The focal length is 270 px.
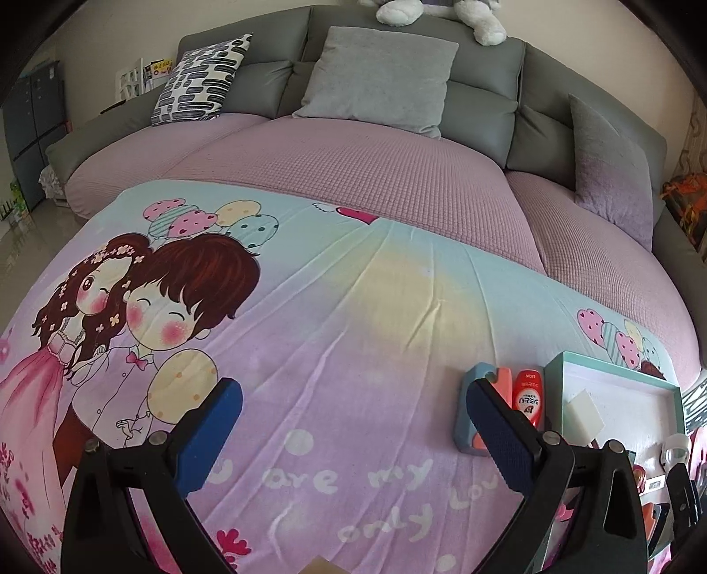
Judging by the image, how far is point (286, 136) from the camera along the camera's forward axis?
19.72 inches

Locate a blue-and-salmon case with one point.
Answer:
(463, 422)

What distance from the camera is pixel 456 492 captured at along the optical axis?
0.465 feet

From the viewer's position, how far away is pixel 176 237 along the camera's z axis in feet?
0.850

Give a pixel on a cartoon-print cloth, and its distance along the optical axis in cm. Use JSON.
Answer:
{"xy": [354, 309], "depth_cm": 22.6}

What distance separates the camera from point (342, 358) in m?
0.198

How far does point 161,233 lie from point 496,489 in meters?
0.417

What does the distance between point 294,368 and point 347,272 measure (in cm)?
10.5

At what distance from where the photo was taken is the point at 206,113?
2.172 ft

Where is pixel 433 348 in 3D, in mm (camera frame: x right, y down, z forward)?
(66, 36, 211)

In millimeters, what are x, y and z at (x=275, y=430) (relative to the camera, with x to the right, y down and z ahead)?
(-51, 84, 162)

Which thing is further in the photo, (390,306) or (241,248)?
(241,248)

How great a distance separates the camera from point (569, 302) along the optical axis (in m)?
0.262

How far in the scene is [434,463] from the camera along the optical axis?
6.12 inches

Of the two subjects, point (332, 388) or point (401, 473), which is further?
point (332, 388)

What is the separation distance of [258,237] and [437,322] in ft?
0.651

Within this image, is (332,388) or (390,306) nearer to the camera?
(332,388)

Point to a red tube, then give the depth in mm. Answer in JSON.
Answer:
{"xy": [528, 398], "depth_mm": 169}

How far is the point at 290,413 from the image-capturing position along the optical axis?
0.170 metres

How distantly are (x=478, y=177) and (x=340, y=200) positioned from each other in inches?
12.52
